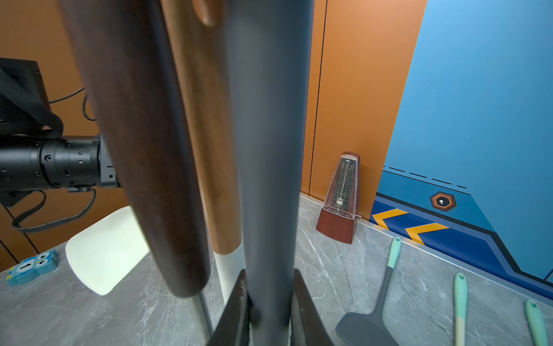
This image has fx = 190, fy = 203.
Query: How far off is the spot at pixel <400, 111> from whoever took this picture? Use a full sentence.
Result: The range from the camera to the spot at pixel <400, 111> is 449mm.
Query: What's the z-distance of the spot at pixel <434, 213> from the camera? Use a full sentence.
Result: The spot at pixel <434, 213> lies at roughly 477mm from the camera.
Query: Find the distance between the spot at pixel <306, 262> and the camera. Use a full sentence.
Result: In this image, the depth of the spot at pixel <306, 262> is roughly 442mm.
Query: Along the viewing direction, how far away is the spot at pixel <457, 129>? Use a full sentence.
Result: The camera's distance to the spot at pixel <457, 129> comes out to 400mm.
Query: Give the depth of the spot at pixel <169, 318> relative to the camera. Use a full sentence.
Result: The image puts the spot at pixel <169, 318> at a depth of 344mm.
Query: For this image, determine the depth of the spot at pixel <378, 318>. Use a full sentence.
Result: Relative to the camera, the spot at pixel <378, 318> sits at a depth of 341mm.
Query: Quick check: how far is the spot at pixel <378, 318> from the spot at pixel <434, 213>? Use a full sentence.
Result: The vector from the spot at pixel <378, 318> to the spot at pixel <434, 213> has a length of 291mm.
Query: dist the spot at pixel <169, 318> to the spot at pixel <400, 111>? Use a full sentence.
Result: The direct distance between the spot at pixel <169, 318> and the spot at pixel <400, 111> works out to 617mm.
